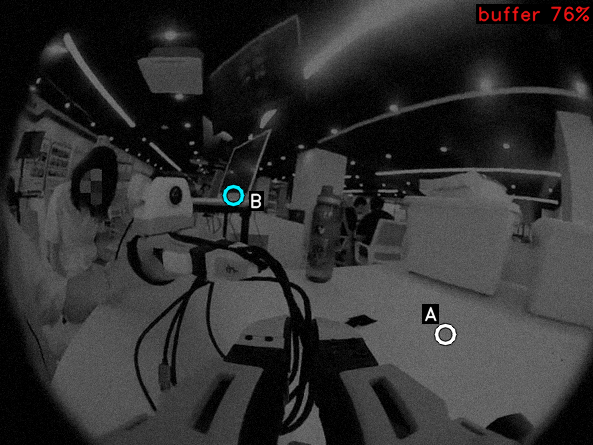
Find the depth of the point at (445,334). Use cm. 24
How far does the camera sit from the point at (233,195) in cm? 65
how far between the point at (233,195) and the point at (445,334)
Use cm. 71
